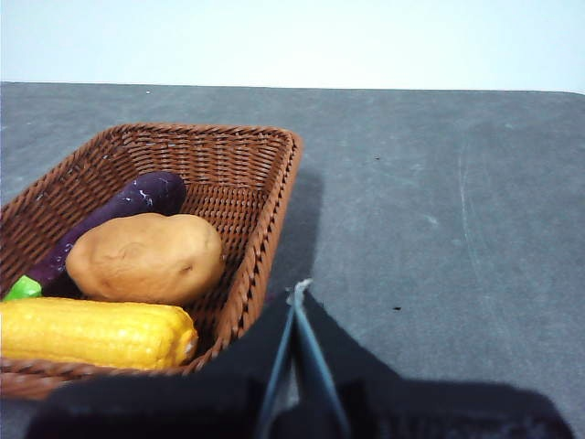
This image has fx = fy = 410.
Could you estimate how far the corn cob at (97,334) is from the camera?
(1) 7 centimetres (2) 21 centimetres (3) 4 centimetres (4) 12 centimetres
2

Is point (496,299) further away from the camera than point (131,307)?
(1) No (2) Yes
2

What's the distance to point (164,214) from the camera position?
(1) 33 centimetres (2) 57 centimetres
1

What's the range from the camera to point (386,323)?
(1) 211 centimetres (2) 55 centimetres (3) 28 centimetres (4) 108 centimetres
3

